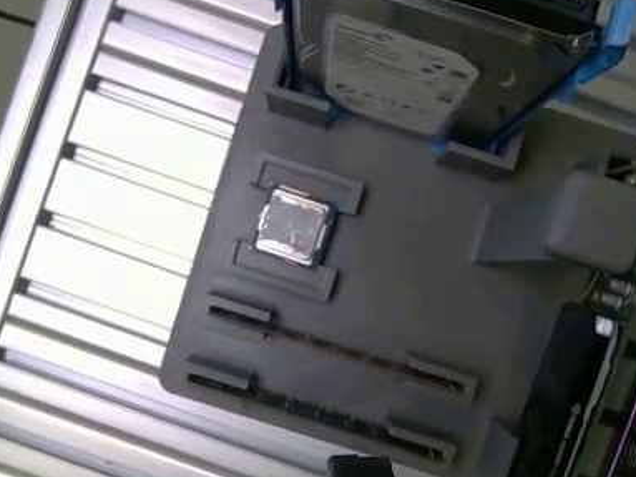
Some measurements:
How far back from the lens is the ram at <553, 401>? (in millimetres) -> 292
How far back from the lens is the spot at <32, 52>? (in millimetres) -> 360
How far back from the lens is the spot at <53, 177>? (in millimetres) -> 360
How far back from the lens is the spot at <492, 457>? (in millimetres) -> 332
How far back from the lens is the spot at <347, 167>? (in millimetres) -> 352
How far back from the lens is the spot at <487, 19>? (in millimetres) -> 210
